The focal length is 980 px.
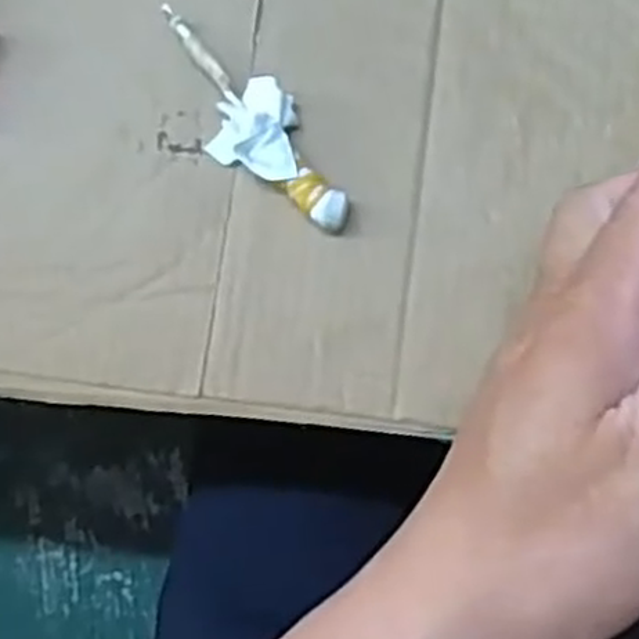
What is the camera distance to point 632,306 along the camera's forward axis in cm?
25.2

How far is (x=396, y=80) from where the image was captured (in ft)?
1.22

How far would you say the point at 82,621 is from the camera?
1.09 meters

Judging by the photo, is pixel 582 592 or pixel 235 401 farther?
pixel 235 401

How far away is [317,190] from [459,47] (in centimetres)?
8.1

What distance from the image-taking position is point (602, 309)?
0.25 metres

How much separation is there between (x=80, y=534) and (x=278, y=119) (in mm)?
840

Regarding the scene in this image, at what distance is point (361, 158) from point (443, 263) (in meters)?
0.05

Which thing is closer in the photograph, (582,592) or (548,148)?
(582,592)

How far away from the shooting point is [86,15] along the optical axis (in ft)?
1.25

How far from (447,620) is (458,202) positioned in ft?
0.54

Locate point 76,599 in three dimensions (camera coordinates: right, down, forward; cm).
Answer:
(-26.5, 30.5, 109.3)

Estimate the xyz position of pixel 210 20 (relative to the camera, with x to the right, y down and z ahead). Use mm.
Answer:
(-42, -117, 376)

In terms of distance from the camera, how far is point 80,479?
3.611 ft

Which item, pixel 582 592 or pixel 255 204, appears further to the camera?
pixel 255 204

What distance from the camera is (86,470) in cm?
109.8

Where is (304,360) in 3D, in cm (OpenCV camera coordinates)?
(-0.5, 1.5, 36.2)

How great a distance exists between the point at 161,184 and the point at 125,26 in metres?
0.06

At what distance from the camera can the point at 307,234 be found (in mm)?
368

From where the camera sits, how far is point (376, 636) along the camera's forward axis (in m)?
0.26

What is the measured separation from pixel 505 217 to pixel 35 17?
0.660 feet
